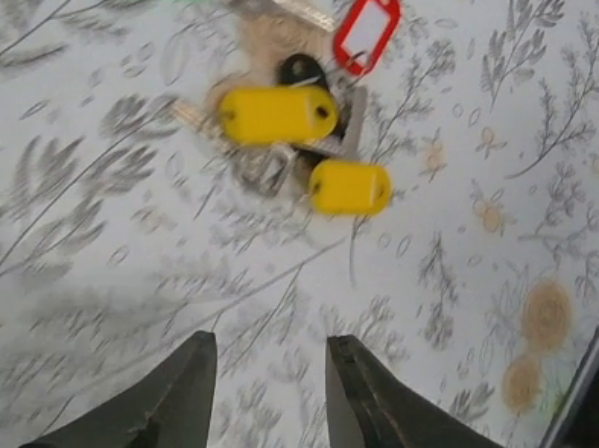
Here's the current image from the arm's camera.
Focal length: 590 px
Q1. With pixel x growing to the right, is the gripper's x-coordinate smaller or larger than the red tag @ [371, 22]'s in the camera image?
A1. smaller

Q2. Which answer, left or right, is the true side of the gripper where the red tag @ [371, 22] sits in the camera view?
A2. right

